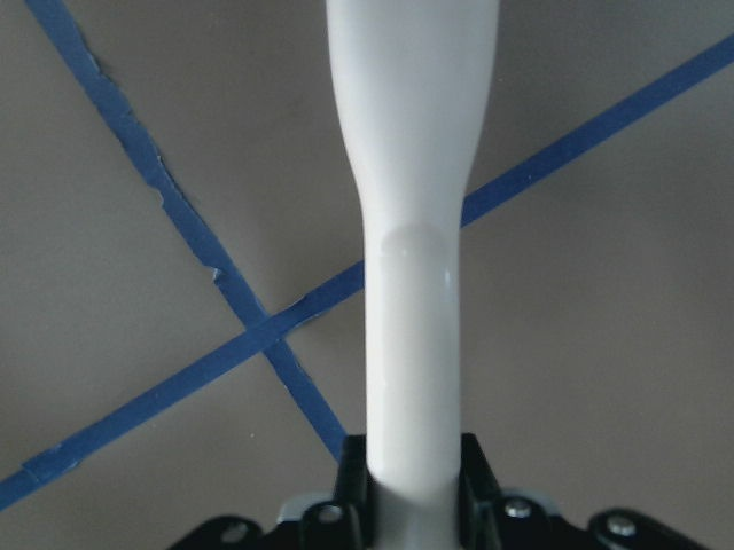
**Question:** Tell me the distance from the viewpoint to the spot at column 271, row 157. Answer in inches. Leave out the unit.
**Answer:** 7.4

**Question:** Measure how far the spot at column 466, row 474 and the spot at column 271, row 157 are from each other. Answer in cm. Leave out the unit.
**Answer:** 12.3

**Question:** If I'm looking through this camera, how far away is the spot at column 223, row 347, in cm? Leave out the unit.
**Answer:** 19.9

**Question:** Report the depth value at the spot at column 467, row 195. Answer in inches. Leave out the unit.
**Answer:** 8.0

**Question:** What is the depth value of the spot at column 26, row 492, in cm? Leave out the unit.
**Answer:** 19.8

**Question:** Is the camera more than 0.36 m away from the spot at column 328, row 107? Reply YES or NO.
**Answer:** NO

